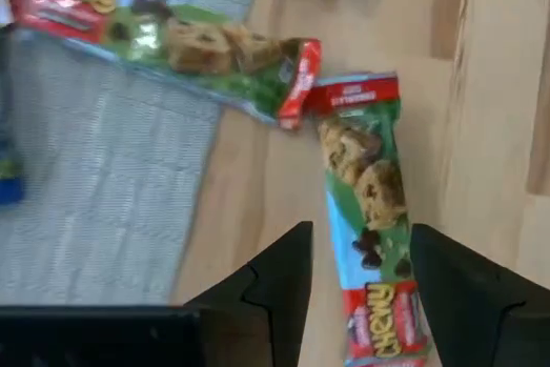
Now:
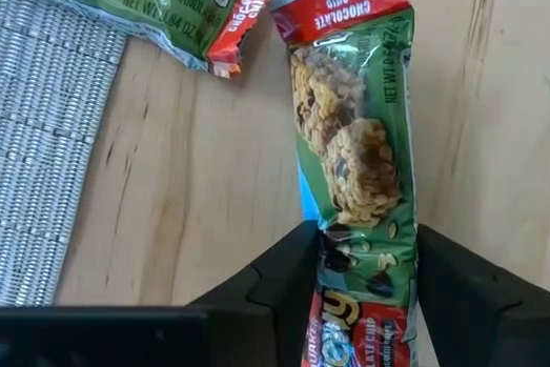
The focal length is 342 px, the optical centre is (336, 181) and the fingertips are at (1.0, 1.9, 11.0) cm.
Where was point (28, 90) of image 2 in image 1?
[159, 142]
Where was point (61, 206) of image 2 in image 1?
[179, 217]
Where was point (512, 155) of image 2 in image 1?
[488, 172]
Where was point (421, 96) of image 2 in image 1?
[418, 131]
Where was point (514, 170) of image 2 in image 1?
[490, 183]
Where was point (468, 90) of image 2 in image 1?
[453, 126]
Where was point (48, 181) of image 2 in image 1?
[171, 201]
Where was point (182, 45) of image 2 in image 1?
[262, 110]
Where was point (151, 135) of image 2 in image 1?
[239, 168]
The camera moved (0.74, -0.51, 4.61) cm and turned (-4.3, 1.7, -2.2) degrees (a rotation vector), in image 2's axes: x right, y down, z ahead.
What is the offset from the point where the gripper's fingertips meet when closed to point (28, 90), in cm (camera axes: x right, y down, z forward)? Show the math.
Same point in image 1: (159, 142)
Lens distortion: small
With the camera's turn undone = (159, 142) rotated by (4.3, -1.7, 2.2) degrees = (146, 108)
Disparity in x = 146 − 28 = 118 px
Pixels from centre = 146 − 336 = -190 px
Depth = (focal length × move right − pixels from centre × move ahead) / disparity = (342 × 0.74 − (-190) × 4.61) / 118 = (253.08 − (-875.9)) / 118 = 1128.98 / 118 = 9.6 cm
Right of the camera = (x − centre x) × depth / focal length = (28 − 336) × 9.6 / 342 = -8.6 cm
Down from the camera = (y − centre y) × depth / focal length = (90 − 181) × 9.6 / 342 = -2.6 cm
From the fingertips = (right, down, depth) − fingertips = (-8.6, -2.6, 9.6) − (1.0, 1.9, 11.0) = (-9.6, -4.5, -1.4) cm
Between the fingers? no
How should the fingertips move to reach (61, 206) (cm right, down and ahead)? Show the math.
Same point in image 1: (179, 217)
Lens distortion: small
With the camera's turn undone = (179, 217) rotated by (4.3, -1.7, 2.2) degrees = (166, 185)
Disparity in x = 166 − 61 = 105 px
Pixels from centre = 166 − 336 = -170 px
Depth = (focal length × move right − pixels from centre × move ahead) / disparity = (342 × 0.74 − (-170) × 4.61) / 105 = (253.08 − (-783.7)) / 105 = 1036.78 / 105 = 9.9 cm
Right of the camera = (x − centre x) × depth / focal length = (61 − 336) × 9.9 / 342 = -8.0 cm
Down from the camera = (y − centre y) × depth / focal length = (206 − 181) × 9.9 / 342 = 0.7 cm
From the fingertips = (right, down, depth) − fingertips = (-8.0, 0.7, 9.9) − (1.0, 1.9, 11.0) = (-9.0, -1.2, -1.1) cm
Between the fingers? no
